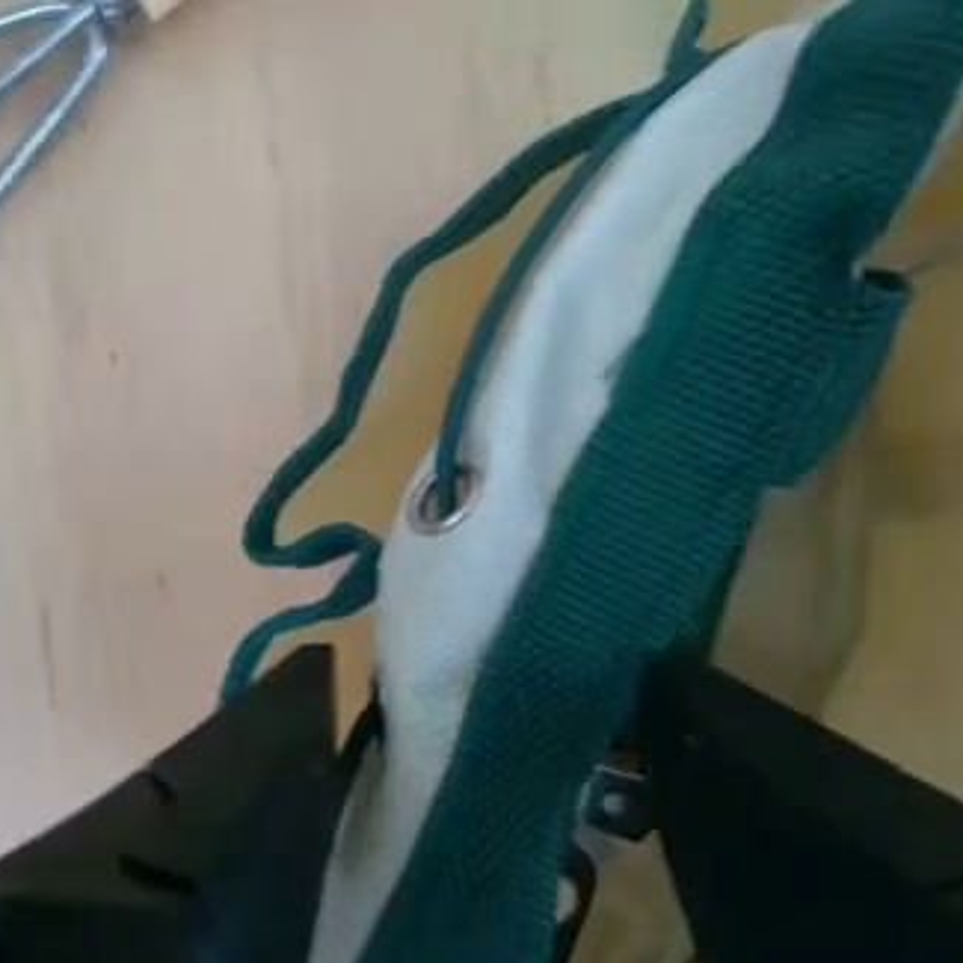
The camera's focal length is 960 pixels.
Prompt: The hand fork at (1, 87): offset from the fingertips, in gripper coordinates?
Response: Left by 9.1 cm, then up by 7.1 cm, then forward by 10.9 cm

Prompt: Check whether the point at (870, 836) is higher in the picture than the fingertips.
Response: No

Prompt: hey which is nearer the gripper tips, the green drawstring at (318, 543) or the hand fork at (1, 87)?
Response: The green drawstring

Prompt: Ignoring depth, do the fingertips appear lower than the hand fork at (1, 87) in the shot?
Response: Yes

